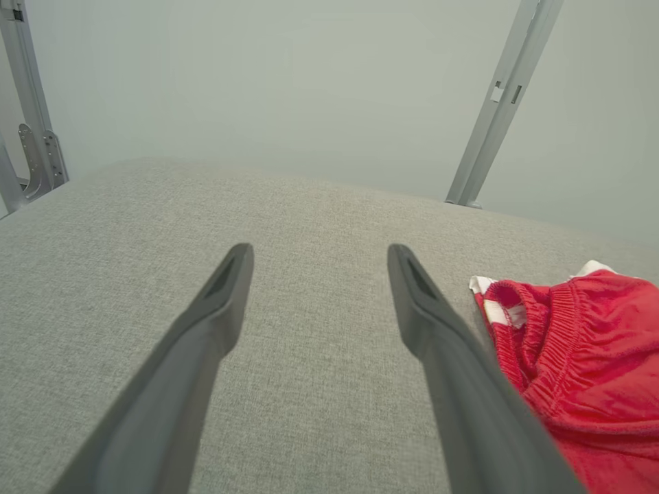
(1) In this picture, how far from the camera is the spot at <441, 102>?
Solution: Estimated at 63.9 centimetres.
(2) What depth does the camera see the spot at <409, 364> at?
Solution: I'd estimate 21.8 centimetres.
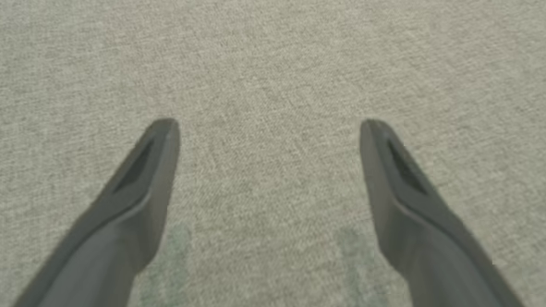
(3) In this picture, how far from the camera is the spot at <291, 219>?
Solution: Estimated at 12.5 centimetres.
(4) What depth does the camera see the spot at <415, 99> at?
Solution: I'd estimate 16.0 centimetres.
